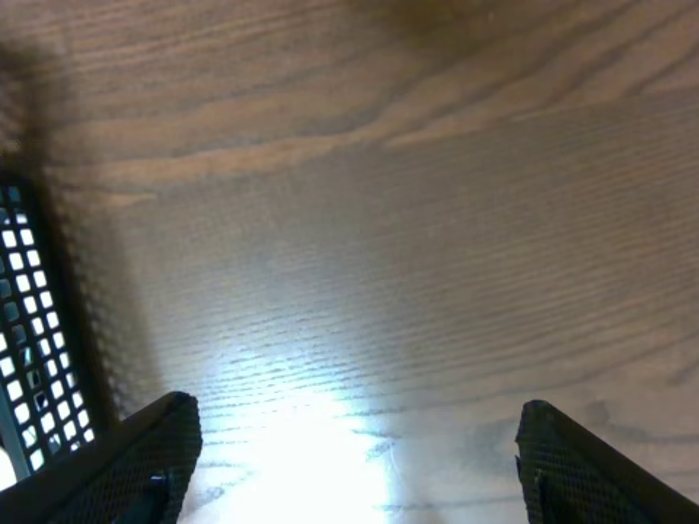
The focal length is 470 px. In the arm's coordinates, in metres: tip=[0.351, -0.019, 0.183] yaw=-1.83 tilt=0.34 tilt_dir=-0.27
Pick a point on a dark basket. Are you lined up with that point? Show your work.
Dark basket: pixel (2, 256)
Going straight down, the gripper lands at: (356, 288)
Gap right in the image ≈ -0.180 m
Gap up in the image ≈ 0.023 m
Image right, in the arm's axes = (cos(yaw), sin(yaw)) = (cos(-1.83), sin(-1.83)) = (-0.256, -0.967)
Image up, in the arm's axes = (-sin(yaw), cos(yaw)) = (0.967, -0.256)
Move = gap right × image right + gap up × image up = -0.180 × (-0.256, -0.967) + 0.023 × (0.967, -0.256) = (0.068, 0.168) m
New position = tip + move = (0.351, -0.019) + (0.068, 0.168) = (0.419, 0.149) m
Distance to move = √(0.068² + 0.168²) = 0.181 m
Lined up (within 0.02 m)? 0.181 ≥ 0.02, so no
